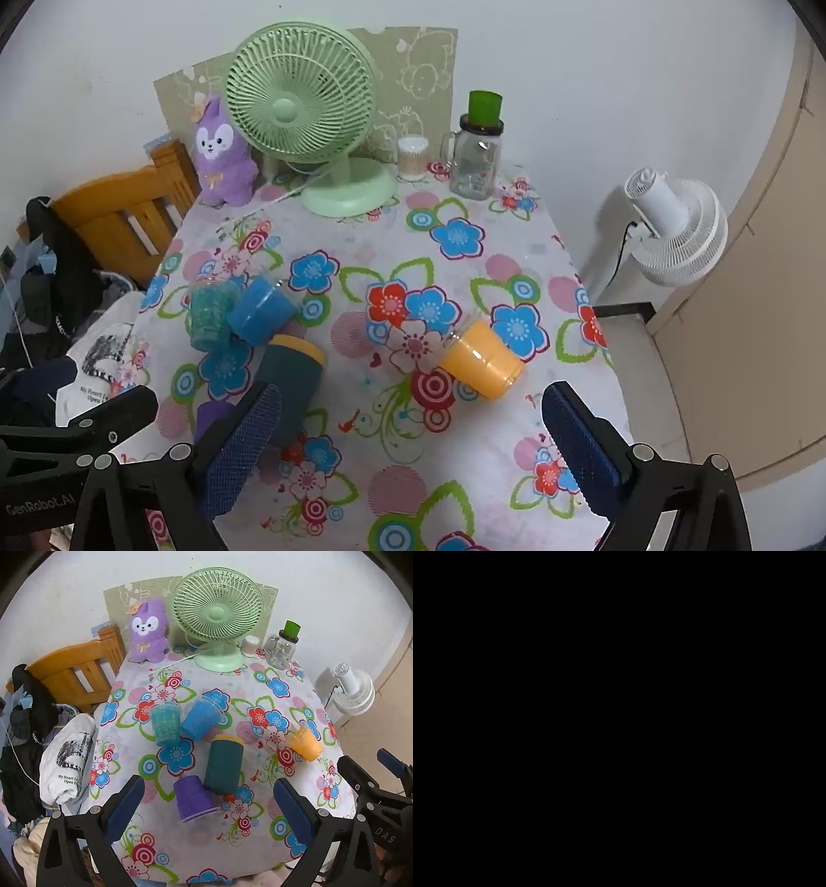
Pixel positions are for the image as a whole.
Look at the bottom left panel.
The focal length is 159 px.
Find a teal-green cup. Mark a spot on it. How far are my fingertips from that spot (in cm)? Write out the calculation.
Where the fingertips would meet: at (207, 772), depth ≈ 13.1 cm
Teal-green cup: at (165, 722), depth ≈ 31.1 cm
Forward = object depth − fingertip depth = 31.1 − 13.1 = 18.0 cm
Right of the fingertips ≈ -8.5 cm
Down from the fingertips ≈ -5.1 cm
Distance = √(forward² + right² + down²) = √(18.0² + (-8.5)² + (-5.1)²) = 20.5 cm
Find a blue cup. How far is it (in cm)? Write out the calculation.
Pixel: (202, 719)
Opposite edges: (190, 709), (209, 730)
Apparent size = √((209 − 190)² + (730 − 709)²) = 28 px
Actual size ≈ 5.9 cm
Distance = focal length × actual size ÷ apparent size = 159 × 5.9 ÷ 28 = 33.5 cm
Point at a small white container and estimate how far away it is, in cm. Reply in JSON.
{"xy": [249, 645], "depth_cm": 49.7}
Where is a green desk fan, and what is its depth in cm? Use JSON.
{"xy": [218, 617], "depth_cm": 28.5}
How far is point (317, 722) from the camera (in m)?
0.414
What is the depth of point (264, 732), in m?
0.379
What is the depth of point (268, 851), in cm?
24.3
